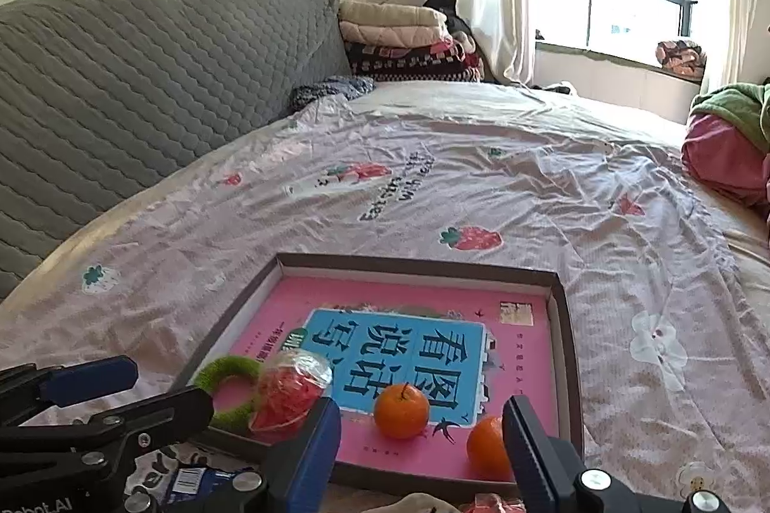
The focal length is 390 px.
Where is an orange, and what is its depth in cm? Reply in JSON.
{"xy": [401, 406], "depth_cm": 25.0}
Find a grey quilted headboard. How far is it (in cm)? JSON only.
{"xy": [204, 60], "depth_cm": 79.4}
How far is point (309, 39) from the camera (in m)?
1.25
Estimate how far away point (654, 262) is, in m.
0.43
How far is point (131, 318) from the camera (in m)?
0.35
